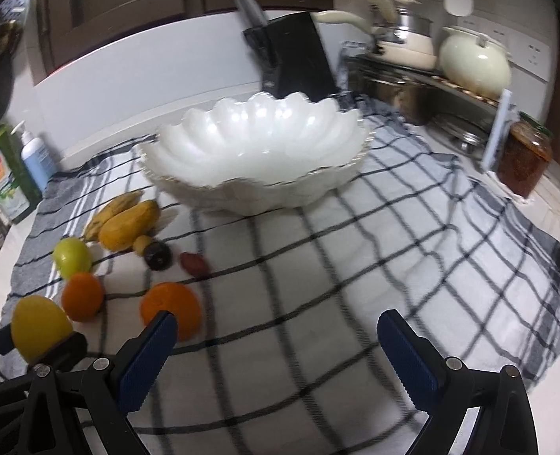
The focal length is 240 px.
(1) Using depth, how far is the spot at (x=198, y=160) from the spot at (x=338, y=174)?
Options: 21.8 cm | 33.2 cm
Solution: 21.8 cm
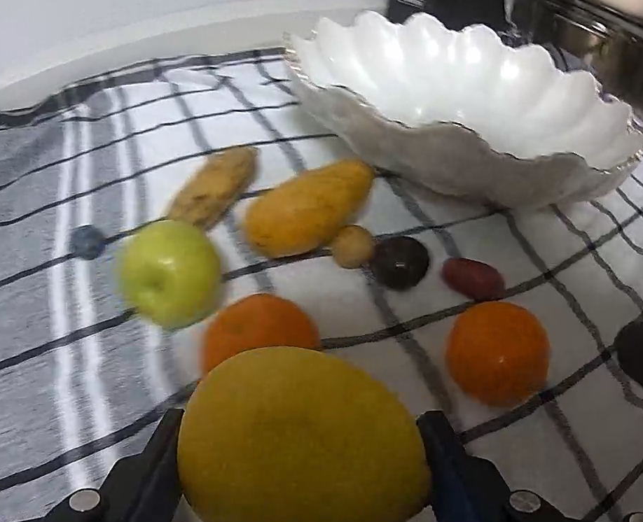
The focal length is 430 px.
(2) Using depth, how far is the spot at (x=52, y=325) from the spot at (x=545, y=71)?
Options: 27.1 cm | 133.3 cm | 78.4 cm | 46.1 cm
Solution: 46.1 cm
